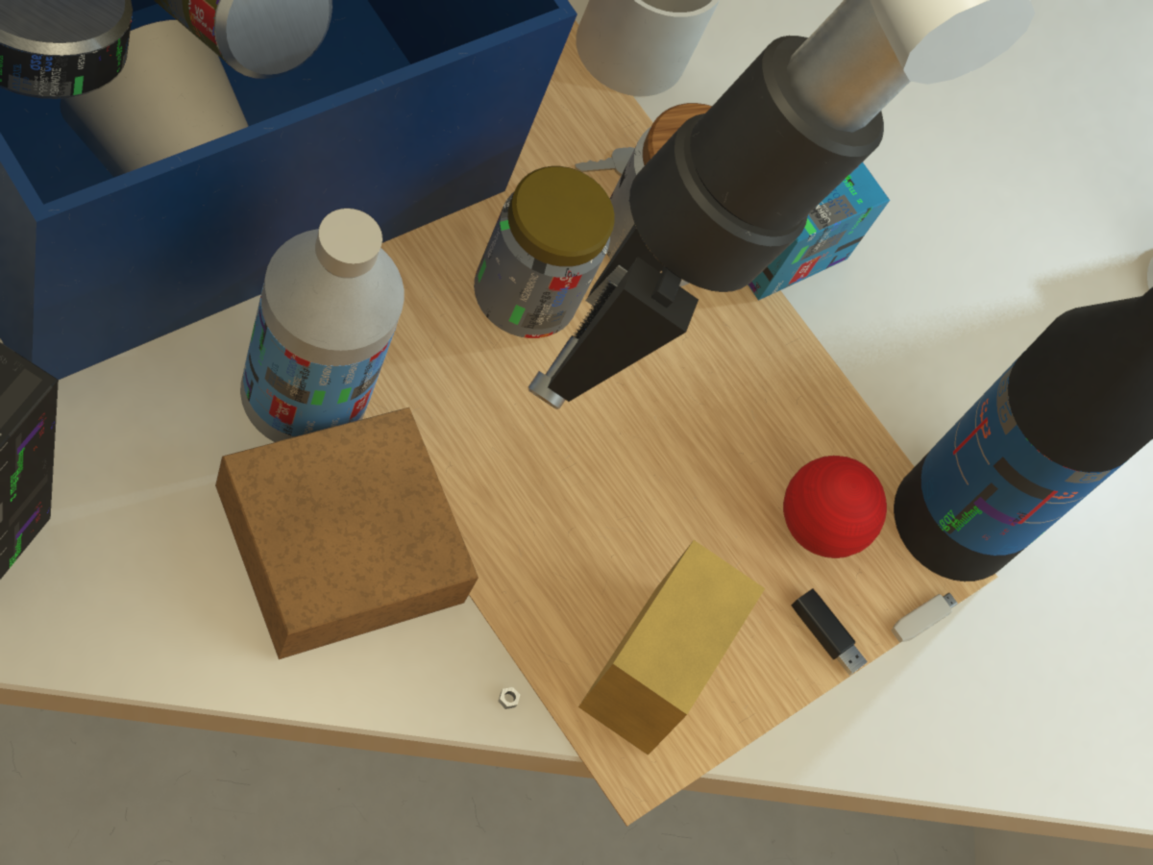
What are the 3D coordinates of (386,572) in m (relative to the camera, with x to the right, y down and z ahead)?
(-0.096, 0.070, 1.013)

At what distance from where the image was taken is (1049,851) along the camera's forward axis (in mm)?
1608

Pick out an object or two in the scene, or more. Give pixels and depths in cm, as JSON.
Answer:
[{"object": "jar", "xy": [544, 252], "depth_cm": 105.7}, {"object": "USB stick", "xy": [828, 630], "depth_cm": 109.4}]

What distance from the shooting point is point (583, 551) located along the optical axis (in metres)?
1.089

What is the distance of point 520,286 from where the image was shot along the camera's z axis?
1087mm

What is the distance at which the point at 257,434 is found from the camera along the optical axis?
3.516ft

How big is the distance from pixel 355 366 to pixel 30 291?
0.524 feet

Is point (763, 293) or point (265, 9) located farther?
point (763, 293)

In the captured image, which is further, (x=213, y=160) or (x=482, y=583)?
(x=482, y=583)

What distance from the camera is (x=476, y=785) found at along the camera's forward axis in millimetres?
1657

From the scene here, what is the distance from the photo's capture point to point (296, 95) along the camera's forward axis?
3.827 feet

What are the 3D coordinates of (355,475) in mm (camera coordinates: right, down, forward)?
(-113, 22, 1032)

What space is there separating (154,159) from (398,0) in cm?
20.8

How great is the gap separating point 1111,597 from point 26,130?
26.35 inches

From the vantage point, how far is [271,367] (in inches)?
39.78

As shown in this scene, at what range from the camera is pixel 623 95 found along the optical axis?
1.230m

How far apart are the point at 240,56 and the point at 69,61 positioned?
83 millimetres
